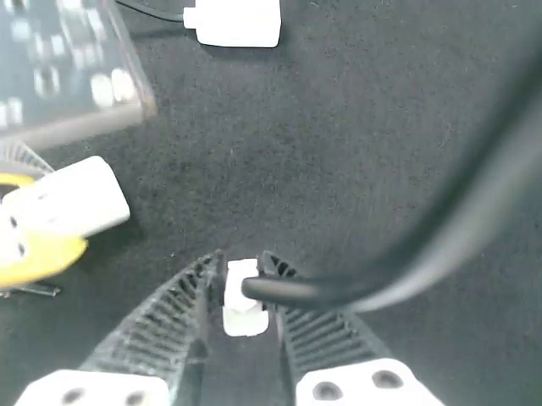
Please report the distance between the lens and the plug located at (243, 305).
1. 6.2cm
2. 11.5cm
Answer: 2. 11.5cm
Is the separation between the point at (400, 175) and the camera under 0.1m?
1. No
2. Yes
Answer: 1. No
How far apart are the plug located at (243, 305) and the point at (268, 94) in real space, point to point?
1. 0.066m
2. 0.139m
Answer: 2. 0.139m
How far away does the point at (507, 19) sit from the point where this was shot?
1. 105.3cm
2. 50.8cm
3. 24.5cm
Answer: 3. 24.5cm
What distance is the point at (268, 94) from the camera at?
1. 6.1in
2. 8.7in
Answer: 2. 8.7in
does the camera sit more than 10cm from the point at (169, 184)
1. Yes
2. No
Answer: 1. Yes
